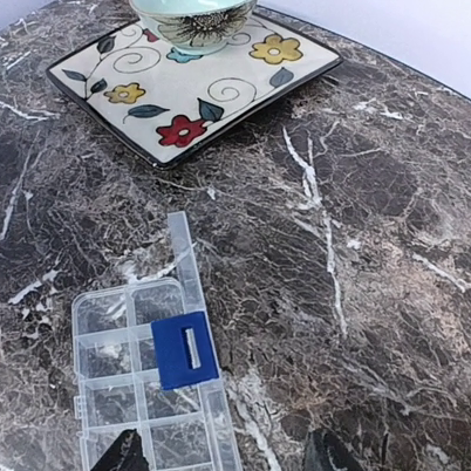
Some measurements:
The floral plate at pixel column 169, row 102, left or right of the fingertips, and how much? No need to be exact. Say it as you would aloud.
Answer:
left by five centimetres
How far are the fingers' ends from the blue latch at pixel column 186, row 363? No need to be exact. Say it as you would aloud.
Answer:
four centimetres
How far is the floral plate at pixel column 169, row 102 in front of your fingers, counting only the direction they point? No need to be exact. Say it as you would aloud.
Answer:
twenty-seven centimetres
To aim straight at the floral plate at pixel column 169, row 102, how far up or down in the gripper's frame should the gripper travel? No need to be exact. Say it as you would aloud.
Answer:
up by six centimetres
